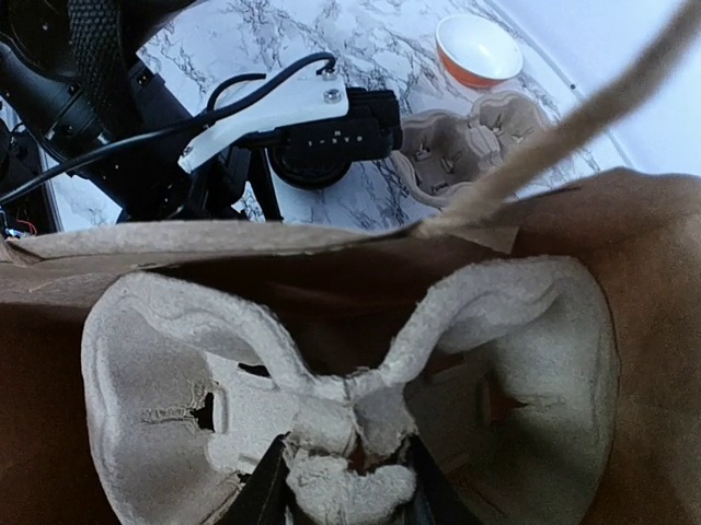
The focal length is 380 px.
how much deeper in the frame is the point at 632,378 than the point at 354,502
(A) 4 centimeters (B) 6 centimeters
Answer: (A)
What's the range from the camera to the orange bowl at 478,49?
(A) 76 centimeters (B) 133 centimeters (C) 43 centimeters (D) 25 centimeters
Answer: (C)
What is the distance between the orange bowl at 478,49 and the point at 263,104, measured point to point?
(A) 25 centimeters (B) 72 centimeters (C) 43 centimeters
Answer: (C)
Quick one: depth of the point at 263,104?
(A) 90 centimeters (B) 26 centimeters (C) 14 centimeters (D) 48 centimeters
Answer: (C)
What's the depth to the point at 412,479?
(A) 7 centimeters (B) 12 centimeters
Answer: (A)
